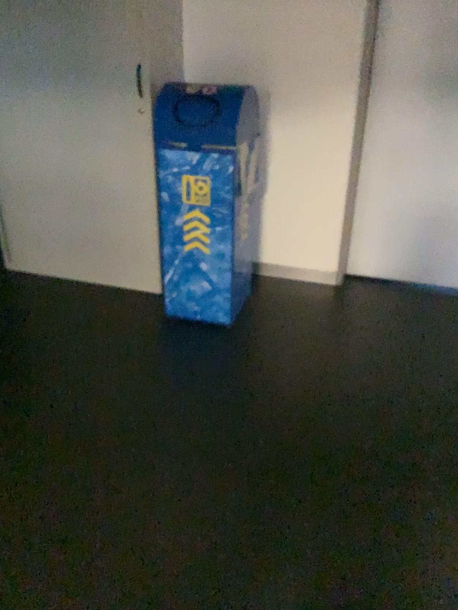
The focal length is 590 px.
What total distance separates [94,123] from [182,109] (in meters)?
0.60

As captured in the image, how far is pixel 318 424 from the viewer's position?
2285 millimetres

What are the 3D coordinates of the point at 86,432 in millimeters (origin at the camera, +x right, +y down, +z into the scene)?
(-536, 478, 2215)

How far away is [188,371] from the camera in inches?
102

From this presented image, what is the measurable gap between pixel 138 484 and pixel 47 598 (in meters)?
0.47

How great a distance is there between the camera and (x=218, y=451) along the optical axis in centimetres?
214

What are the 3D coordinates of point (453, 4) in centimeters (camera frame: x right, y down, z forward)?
(102, -136, 274)

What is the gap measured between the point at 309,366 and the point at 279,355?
16 cm

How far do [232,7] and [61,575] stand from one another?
8.40 ft

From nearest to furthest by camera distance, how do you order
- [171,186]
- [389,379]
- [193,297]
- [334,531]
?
1. [334,531]
2. [389,379]
3. [171,186]
4. [193,297]

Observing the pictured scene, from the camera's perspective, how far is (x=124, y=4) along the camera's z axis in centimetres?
259

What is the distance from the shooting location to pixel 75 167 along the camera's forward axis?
10.0 ft

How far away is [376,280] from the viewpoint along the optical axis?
3.43 metres

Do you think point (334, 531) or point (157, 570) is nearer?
point (157, 570)

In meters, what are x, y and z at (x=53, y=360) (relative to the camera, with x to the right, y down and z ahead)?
(-0.79, 0.25, 2.64)

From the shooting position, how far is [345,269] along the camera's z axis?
347cm

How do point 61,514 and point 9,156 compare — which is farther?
point 9,156

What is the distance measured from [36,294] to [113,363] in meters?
0.85

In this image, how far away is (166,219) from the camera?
285 centimetres

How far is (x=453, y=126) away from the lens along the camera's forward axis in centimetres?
296

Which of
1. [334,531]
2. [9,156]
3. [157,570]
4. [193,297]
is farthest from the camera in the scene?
[9,156]

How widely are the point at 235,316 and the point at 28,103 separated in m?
1.49

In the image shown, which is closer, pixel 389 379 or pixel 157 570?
pixel 157 570
